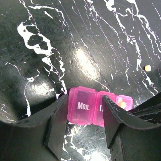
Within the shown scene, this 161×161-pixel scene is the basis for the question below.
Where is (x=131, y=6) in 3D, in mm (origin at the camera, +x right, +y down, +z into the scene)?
(85, -123, 213)

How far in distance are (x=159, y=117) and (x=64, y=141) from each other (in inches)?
4.22

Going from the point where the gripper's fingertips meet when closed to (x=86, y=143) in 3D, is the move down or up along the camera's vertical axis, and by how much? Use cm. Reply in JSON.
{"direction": "down", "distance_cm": 5.9}

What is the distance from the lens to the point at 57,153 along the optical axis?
99 millimetres

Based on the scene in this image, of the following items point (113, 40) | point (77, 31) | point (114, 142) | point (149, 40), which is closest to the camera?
point (114, 142)

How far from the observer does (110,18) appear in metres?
0.19

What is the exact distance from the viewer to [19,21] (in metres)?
0.14

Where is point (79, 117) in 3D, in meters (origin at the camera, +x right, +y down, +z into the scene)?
(0.000, 0.039, 0.137)

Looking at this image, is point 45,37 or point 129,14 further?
point 129,14

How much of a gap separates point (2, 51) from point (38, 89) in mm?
51

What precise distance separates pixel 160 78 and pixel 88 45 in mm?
158

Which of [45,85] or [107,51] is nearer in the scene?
[45,85]

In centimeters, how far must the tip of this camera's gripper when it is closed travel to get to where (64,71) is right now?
4.0

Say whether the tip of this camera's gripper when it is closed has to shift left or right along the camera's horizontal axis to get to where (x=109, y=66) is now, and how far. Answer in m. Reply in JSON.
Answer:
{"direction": "right", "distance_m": 0.037}

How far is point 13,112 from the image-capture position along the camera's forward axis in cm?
13.2

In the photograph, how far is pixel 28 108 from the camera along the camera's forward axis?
0.14m

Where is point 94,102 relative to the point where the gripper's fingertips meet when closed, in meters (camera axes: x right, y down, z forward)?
(0.011, 0.004, -0.004)

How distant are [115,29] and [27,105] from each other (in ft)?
0.52

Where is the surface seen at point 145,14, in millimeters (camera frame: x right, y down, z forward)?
(117, -118, 228)

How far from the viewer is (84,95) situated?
0.464 feet

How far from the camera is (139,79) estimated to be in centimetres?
21.1

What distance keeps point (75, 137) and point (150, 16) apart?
0.795 ft

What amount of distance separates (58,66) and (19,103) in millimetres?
57

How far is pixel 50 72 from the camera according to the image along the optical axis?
150 mm

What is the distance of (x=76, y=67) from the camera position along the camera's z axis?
164 mm

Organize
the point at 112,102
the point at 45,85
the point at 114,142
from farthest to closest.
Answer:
the point at 45,85 → the point at 112,102 → the point at 114,142

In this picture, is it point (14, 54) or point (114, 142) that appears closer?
point (114, 142)
